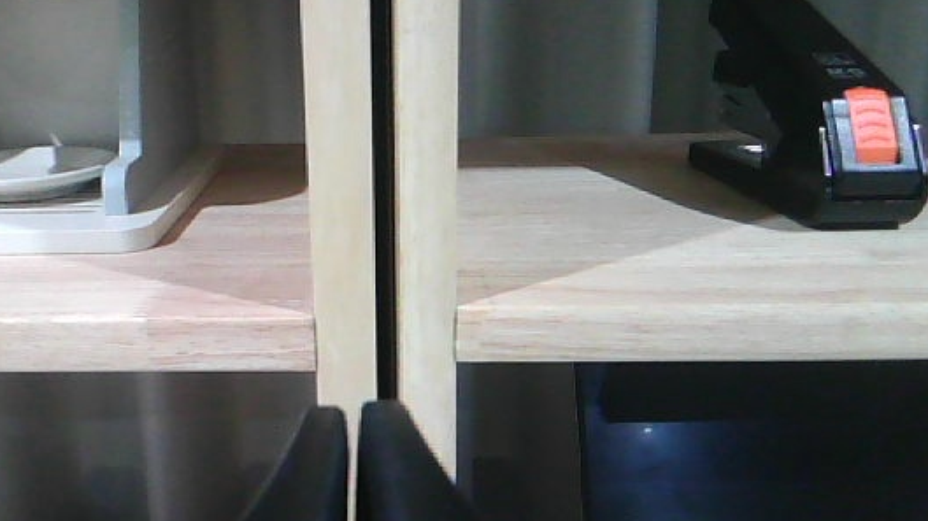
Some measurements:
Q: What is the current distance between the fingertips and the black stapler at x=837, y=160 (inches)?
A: 11.3 in.
